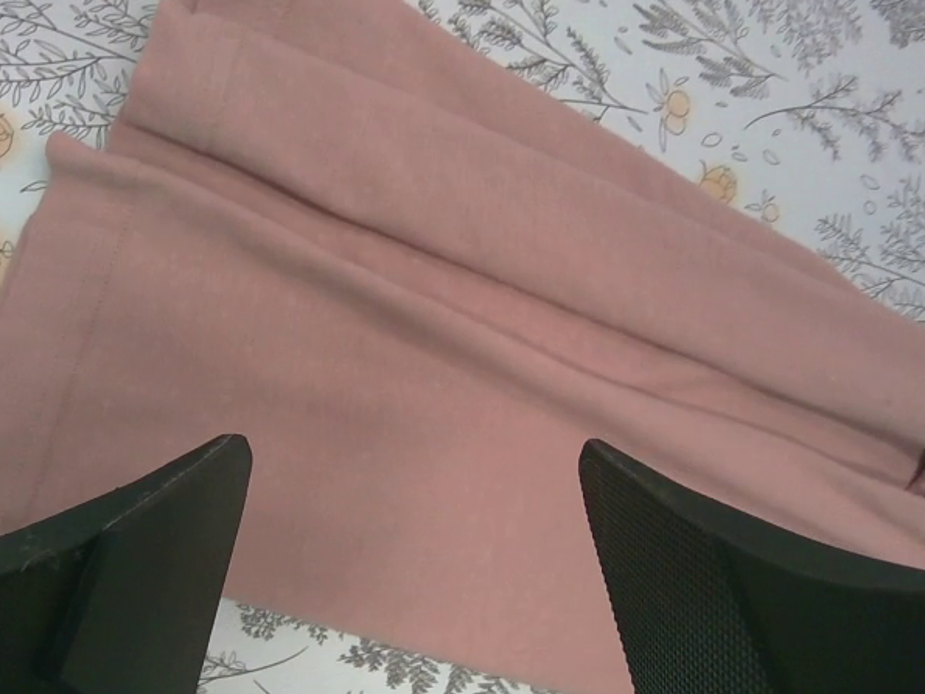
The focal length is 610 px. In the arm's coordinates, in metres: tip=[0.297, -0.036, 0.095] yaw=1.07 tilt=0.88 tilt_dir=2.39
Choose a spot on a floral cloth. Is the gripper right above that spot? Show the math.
Floral cloth: at (785, 105)
Spot straight below the gripper: (353, 420)
Gap right in the image ≈ 0.188 m
Gap up in the image ≈ 0.132 m
Image right, in the arm's axes = (cos(yaw), sin(yaw)) = (cos(1.07), sin(1.07)) = (0.480, 0.877)
Image up, in the arm's axes = (-sin(yaw), cos(yaw)) = (-0.877, 0.480)
Move = gap right · image right + gap up · image up = 0.188 · (0.480, 0.877) + 0.132 · (-0.877, 0.480) = (-0.026, 0.228) m
Goal = tip + move = (0.297, -0.036) + (-0.026, 0.228) = (0.271, 0.192) m
Distance to move = √((-0.026)² + 0.228²) = 0.229 m
Lined up (within 0.02 m)? 0.229 ≥ 0.02, so no
